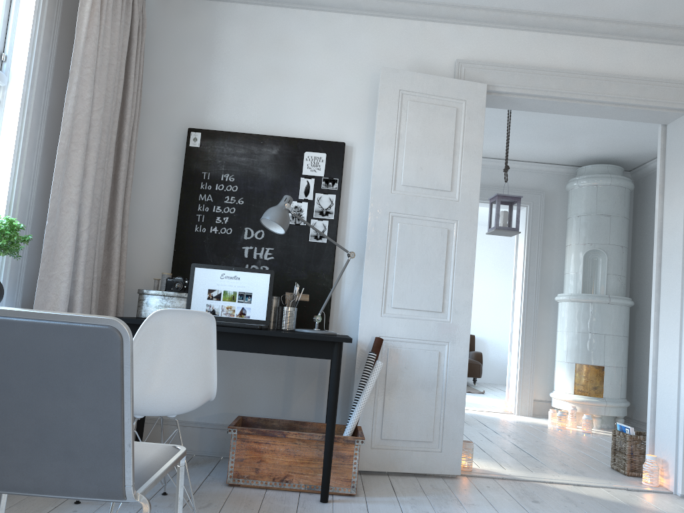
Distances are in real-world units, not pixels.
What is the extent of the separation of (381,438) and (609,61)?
2.71 m

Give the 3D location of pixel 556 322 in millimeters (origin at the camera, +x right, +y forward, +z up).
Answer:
(2393, 6599, -619)

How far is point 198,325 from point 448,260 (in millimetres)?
1713

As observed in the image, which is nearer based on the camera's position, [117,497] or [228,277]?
[117,497]

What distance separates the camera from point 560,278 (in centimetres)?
665

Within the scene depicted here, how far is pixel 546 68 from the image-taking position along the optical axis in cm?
366

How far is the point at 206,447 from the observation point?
3.42 meters

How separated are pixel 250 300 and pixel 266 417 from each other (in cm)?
77

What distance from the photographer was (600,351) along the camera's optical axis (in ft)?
19.5

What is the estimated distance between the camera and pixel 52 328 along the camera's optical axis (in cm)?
112

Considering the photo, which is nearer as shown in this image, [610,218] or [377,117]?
[377,117]

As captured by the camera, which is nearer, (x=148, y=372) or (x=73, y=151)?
(x=148, y=372)

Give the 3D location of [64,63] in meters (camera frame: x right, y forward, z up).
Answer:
(-1.44, 3.07, 1.06)

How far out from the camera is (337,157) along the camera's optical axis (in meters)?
3.56

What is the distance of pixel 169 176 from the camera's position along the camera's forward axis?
358cm

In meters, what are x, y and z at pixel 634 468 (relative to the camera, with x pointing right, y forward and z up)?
(1.92, 3.88, -1.32)

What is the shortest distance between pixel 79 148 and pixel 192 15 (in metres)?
1.39

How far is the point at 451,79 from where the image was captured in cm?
357

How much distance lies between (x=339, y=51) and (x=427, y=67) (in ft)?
1.82

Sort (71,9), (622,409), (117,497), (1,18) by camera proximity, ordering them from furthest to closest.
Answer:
(622,409) > (71,9) > (1,18) > (117,497)

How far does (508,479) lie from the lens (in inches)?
137

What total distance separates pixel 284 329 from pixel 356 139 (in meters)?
1.26

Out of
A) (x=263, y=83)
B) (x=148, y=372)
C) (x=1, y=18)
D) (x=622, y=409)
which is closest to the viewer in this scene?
(x=148, y=372)
